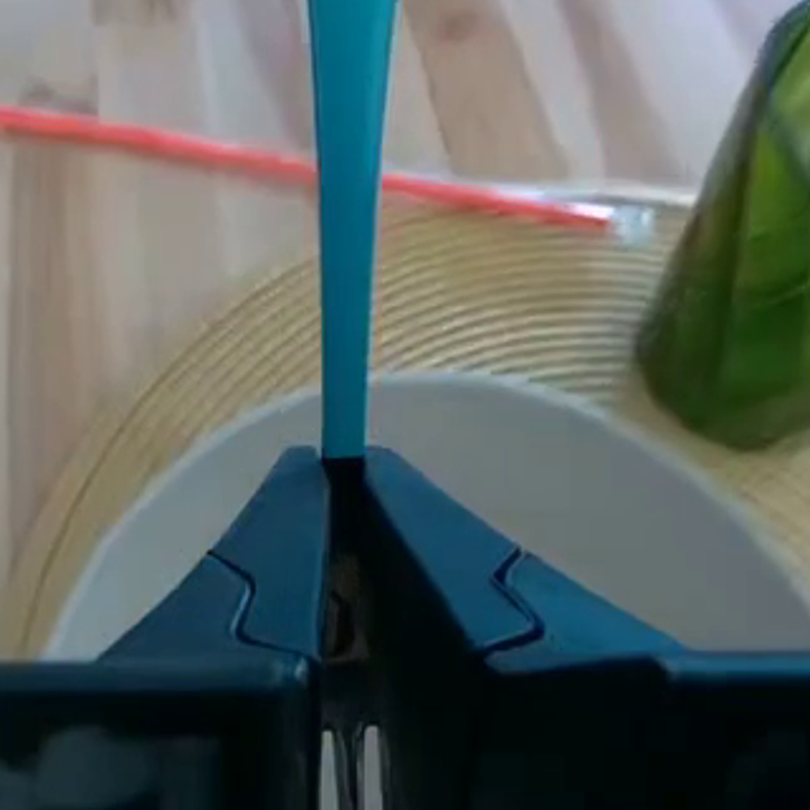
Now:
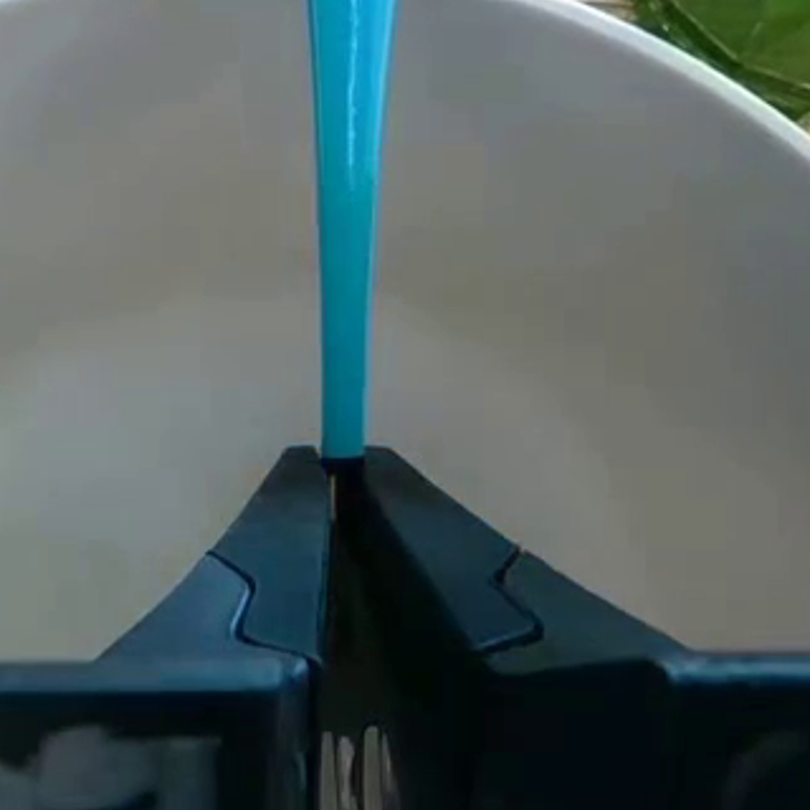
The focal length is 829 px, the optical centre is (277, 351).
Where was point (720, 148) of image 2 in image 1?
[678, 498]
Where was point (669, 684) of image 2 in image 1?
on the gripper
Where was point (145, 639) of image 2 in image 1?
on the gripper
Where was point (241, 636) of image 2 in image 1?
on the gripper
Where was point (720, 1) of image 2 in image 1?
[693, 385]
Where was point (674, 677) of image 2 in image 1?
on the gripper
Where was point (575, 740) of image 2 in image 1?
on the gripper
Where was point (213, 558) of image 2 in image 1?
on the gripper
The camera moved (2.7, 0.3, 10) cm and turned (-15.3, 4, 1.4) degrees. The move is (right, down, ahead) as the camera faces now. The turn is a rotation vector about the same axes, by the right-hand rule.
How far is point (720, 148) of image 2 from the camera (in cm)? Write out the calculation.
In image 1: (678, 498)
Lens distortion: small
With the camera's turn undone = (678, 498) rotated by (15.3, -4, -1.4) degrees = (606, 265)
Parallax in y = 265 - 148 = 117 px
Pixels from centre = 265 - 351 = -86 px
Depth = (focal length · move down - pixels from centre · move ahead) / parallax = (829 · 0.3 - (-86) · 10) / 117 = (248.7 - (-860)) / 117 = 1108.7 / 117 = 9.5 cm
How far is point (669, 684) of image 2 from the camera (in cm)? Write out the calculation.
In image 1: it moves with the camera, so can't triangulate
Depth ≈ 3.9 cm
